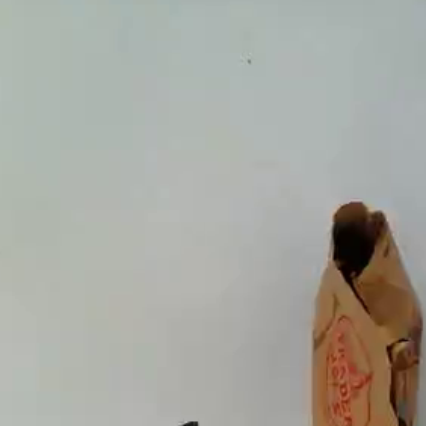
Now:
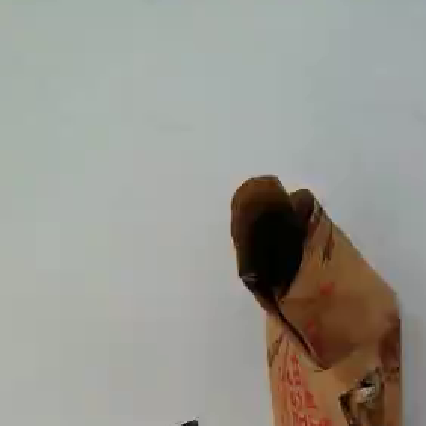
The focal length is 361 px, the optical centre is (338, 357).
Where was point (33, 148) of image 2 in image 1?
[149, 168]
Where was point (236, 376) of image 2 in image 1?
[283, 359]
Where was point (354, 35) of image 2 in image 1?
[404, 107]
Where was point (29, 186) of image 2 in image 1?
[141, 196]
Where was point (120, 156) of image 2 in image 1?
[215, 180]
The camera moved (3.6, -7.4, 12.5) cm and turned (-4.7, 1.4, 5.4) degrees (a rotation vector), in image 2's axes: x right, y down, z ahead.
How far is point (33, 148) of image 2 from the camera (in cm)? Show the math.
In image 1: (149, 168)
Lens distortion: too large to triangulate
Estimated depth ≈ 52.8 cm
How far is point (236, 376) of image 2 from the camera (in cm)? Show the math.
In image 1: (283, 359)
Lens distortion: small
Without the rotation = (283, 359) rotated by (4.7, -1.4, -5.4) degrees = (273, 335)
Shift in y = 335 − 376 = -41 px
Pixels from centre = 335 − 357 = -22 px
Depth = (focal length × move down − pixels from centre × move ahead) / shift = (361 × (-7.4) − (-22) × 12.5) / (-41) = (-2671.4 − (-275)) / (-41) = -2396.4 / (-41) = 58.4 cm
